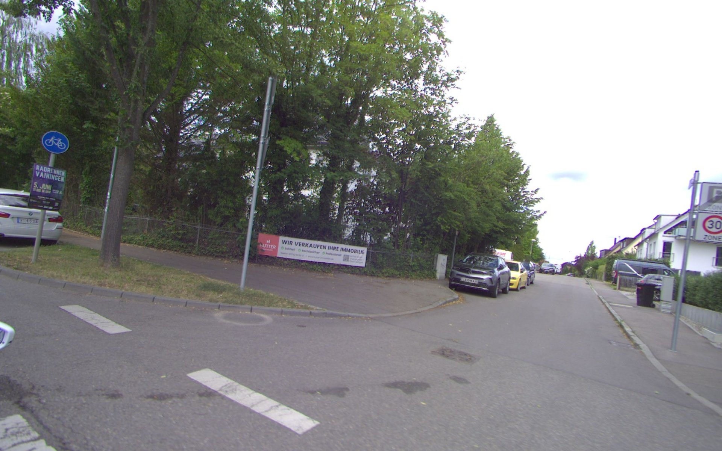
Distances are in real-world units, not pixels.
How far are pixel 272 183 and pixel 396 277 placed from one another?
5.89m

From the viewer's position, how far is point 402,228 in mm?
15913

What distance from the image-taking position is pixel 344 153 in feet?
41.1

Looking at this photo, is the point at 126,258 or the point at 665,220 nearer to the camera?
the point at 126,258

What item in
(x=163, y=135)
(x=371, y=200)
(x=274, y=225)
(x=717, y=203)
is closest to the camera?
(x=717, y=203)

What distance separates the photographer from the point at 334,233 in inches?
538

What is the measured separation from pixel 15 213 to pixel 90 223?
5542mm

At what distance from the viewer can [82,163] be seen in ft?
49.0

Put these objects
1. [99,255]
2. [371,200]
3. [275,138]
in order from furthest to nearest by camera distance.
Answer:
[371,200], [275,138], [99,255]

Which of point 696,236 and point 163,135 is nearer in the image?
point 696,236

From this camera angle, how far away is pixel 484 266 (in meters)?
14.1

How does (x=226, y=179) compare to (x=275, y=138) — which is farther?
(x=226, y=179)

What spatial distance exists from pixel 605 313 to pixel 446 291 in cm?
617

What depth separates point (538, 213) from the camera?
1991 centimetres

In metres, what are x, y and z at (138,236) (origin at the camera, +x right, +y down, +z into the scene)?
(-7.97, 0.05, 13.21)

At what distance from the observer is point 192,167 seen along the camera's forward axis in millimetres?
13339

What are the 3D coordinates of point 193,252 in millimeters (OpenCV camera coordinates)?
(-5769, 547, 12637)

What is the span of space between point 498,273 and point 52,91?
18.1 meters

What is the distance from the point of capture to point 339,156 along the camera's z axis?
1164cm

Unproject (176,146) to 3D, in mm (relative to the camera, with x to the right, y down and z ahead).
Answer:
(-7811, -3602, 15621)

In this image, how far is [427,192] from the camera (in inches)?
625

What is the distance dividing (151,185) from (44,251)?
6989 mm

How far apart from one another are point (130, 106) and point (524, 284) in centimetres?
1849
